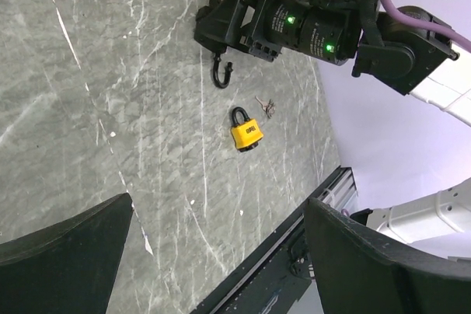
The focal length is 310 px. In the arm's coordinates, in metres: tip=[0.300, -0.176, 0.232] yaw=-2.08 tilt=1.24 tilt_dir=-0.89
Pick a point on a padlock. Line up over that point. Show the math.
Padlock: pixel (246, 133)
Going straight down, the gripper lands at: (59, 211)
Offset right in the image: about 0.252 m
Offset up in the image: about 0.133 m
Image right, in the arm's axes = (cos(yaw), sin(yaw)) = (cos(-2.08), sin(-2.08)) = (-0.487, -0.873)
Image up, in the arm's axes = (-sin(yaw), cos(yaw)) = (0.873, -0.487)
Move = offset right * image right + offset up * image up = 0.252 * (-0.487, -0.873) + 0.133 * (0.873, -0.487) = (-0.007, -0.285) m
Goal = tip + move = (0.300, -0.176) + (-0.007, -0.285) = (0.293, -0.461) m
Length of the move = sqrt((-0.007)^2 + (-0.285)^2) = 0.285 m
Lined up already (within 0.02 m)? 0.285 >= 0.02, so no
